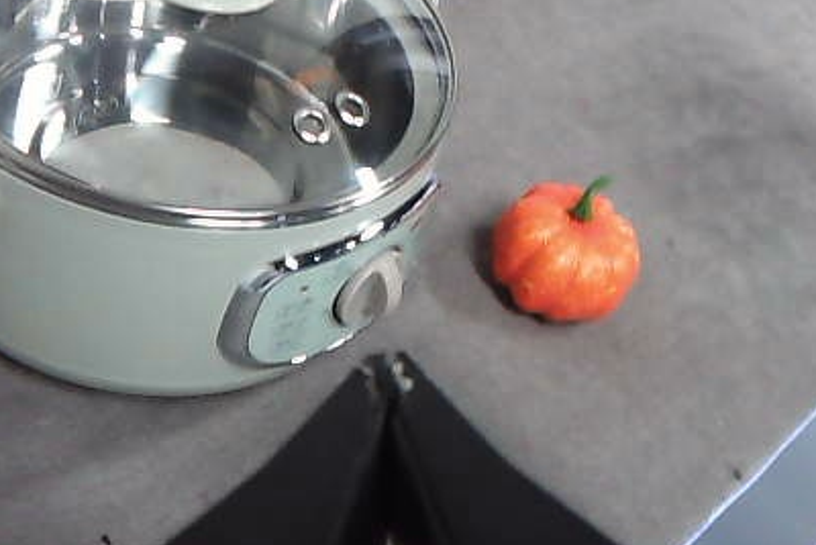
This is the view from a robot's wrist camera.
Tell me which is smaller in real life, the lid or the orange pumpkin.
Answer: the orange pumpkin
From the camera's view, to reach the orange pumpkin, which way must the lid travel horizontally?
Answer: right
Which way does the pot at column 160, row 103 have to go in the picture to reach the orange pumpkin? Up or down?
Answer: down
